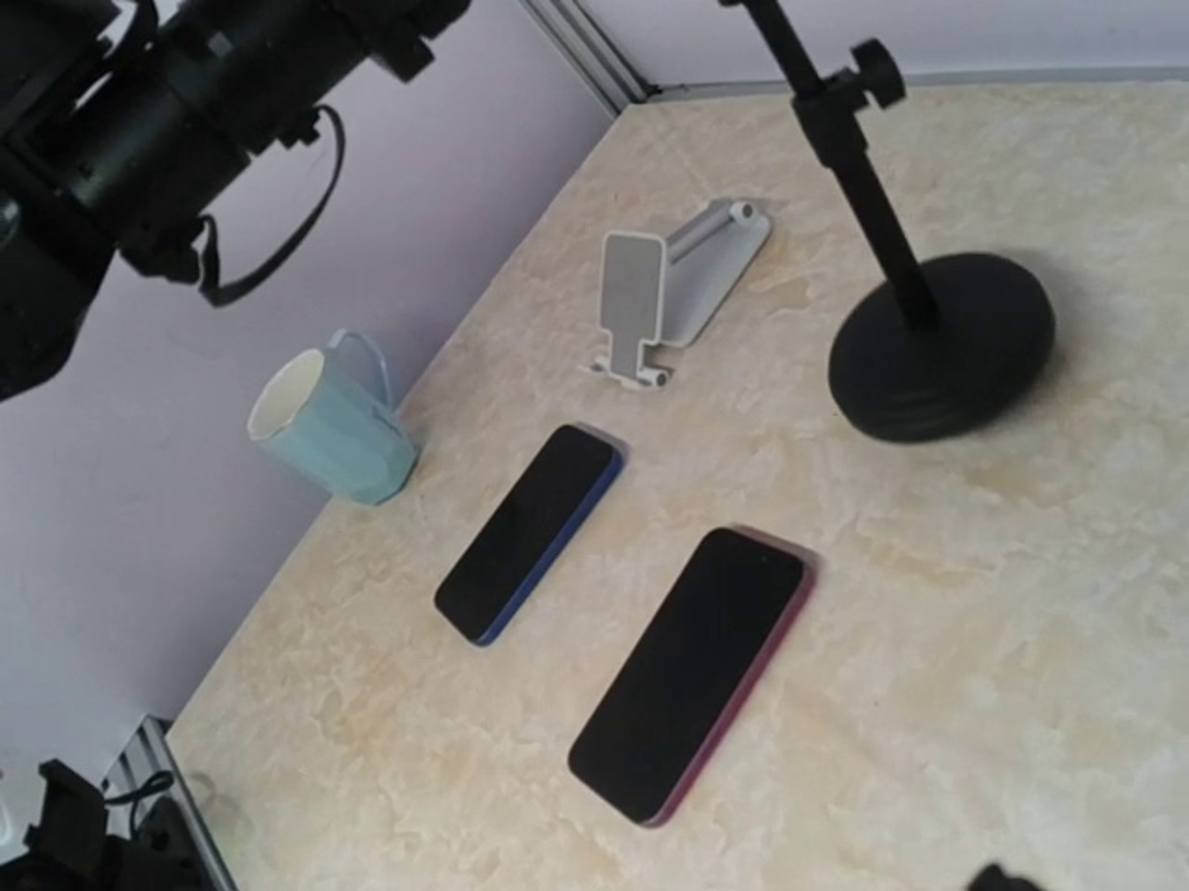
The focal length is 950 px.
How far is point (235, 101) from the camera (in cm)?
29.1
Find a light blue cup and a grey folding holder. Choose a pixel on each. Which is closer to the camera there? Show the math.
Light blue cup: at (316, 418), depth ≈ 64.6 cm
Grey folding holder: at (666, 286), depth ≈ 57.6 cm
Compare the depths: 57.6 < 64.6
Closer: grey folding holder
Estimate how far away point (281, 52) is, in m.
0.289
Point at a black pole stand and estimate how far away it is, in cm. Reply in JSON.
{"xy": [948, 342], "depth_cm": 42.1}
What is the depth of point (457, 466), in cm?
68.9
